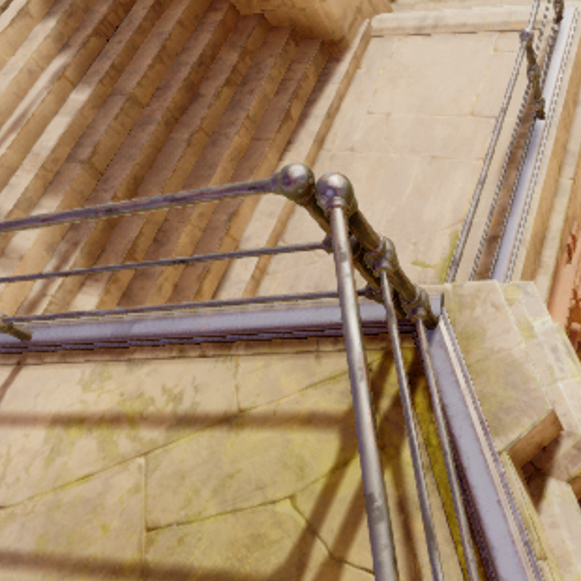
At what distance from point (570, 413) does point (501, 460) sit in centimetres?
43

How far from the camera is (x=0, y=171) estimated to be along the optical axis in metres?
5.53

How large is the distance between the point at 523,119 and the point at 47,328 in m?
3.88

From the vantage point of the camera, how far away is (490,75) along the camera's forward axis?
17.0 ft

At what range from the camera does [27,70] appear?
579cm

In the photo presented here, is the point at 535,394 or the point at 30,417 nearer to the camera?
the point at 535,394

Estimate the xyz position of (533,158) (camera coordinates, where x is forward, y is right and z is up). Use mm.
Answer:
(4497, 1954, 1065)

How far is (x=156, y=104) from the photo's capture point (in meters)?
5.77

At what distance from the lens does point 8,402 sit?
10.9 feet

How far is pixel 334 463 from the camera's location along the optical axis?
233 centimetres

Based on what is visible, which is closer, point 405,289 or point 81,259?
point 405,289

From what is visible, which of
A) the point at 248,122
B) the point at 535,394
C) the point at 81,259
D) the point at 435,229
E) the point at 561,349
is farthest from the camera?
the point at 248,122

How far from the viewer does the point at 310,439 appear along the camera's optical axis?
7.94 feet

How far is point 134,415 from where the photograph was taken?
9.49 feet

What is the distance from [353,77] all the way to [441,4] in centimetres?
180

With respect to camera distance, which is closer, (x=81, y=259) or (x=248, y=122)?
(x=81, y=259)

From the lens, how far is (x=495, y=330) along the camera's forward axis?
2.22 meters

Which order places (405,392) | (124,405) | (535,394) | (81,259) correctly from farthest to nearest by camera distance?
(81,259), (124,405), (535,394), (405,392)

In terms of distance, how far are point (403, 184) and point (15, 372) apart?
3.23m

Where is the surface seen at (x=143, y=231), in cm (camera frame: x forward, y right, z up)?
(537, -123, 55)

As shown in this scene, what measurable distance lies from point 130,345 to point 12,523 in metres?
0.86

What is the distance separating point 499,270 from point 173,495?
9.00 feet

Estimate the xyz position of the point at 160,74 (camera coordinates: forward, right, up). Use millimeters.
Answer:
(5885, -1254, 2156)
